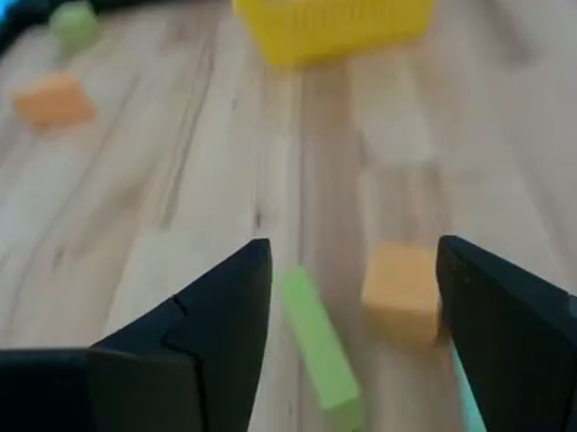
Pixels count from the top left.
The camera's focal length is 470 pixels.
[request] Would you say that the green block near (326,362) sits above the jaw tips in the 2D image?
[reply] No
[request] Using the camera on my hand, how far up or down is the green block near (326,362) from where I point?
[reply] Down: 6 centimetres
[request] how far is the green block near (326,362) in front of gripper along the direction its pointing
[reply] ~4 centimetres
